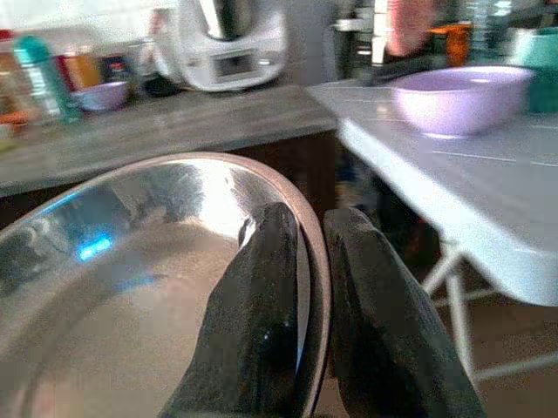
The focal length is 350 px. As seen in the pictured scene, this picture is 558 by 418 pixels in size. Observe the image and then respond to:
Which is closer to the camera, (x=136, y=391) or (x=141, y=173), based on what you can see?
(x=136, y=391)

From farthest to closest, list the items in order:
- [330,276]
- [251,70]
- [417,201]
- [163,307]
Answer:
[251,70]
[417,201]
[163,307]
[330,276]

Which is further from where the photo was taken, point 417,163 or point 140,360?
point 417,163

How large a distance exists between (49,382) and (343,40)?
1.014 metres

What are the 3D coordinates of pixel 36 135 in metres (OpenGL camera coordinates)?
(-0.567, 0.162, -0.819)

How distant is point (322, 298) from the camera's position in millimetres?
78

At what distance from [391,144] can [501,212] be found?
0.187m

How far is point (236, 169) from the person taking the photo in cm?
15.4

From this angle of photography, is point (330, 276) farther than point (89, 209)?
No

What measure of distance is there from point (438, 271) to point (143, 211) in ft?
2.273

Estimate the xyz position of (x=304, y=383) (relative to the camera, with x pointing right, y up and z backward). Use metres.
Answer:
(0.005, -0.035, -0.068)

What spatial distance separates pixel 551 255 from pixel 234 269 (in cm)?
25.0

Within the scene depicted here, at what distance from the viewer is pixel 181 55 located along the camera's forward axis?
35.15 inches

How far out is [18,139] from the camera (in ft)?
2.667

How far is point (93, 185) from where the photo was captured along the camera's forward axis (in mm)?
181

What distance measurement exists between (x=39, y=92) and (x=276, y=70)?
22.04 inches

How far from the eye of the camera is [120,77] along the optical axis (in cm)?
103.2

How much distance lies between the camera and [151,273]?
0.574ft

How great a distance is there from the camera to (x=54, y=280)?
0.581 ft

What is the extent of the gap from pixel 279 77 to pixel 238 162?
897 mm

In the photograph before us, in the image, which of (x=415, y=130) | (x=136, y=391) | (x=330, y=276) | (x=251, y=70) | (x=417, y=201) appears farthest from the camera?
(x=251, y=70)

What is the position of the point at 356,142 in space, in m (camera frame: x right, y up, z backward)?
(0.117, 0.094, -0.532)

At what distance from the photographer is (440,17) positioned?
876 mm
